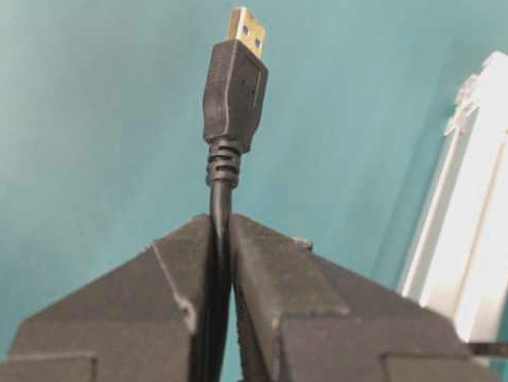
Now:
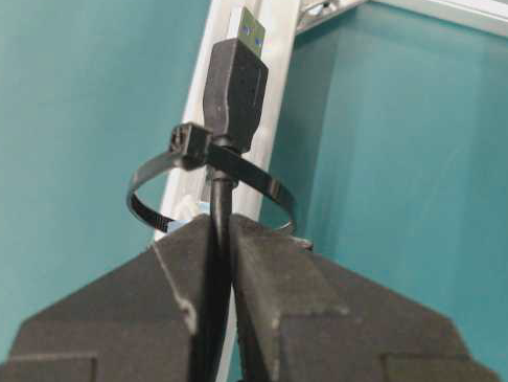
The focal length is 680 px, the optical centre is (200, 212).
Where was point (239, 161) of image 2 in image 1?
moved
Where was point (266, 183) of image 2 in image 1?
moved
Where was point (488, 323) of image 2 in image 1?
out of view
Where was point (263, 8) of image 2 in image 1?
[497, 197]
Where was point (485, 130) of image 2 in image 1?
out of view
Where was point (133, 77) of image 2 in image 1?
[362, 231]
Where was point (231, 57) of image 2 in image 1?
moved
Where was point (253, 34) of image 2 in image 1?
moved
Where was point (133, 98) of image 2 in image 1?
[360, 250]
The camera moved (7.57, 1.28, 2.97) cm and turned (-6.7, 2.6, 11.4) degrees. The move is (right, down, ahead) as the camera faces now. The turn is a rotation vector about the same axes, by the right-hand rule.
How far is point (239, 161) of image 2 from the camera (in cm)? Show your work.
Same point in image 1: it moved, so can't triangulate
Estimated depth ≈ 13.9 cm
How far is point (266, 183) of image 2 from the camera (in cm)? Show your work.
Same point in image 1: it moved, so can't triangulate
Estimated depth ≈ 14.6 cm
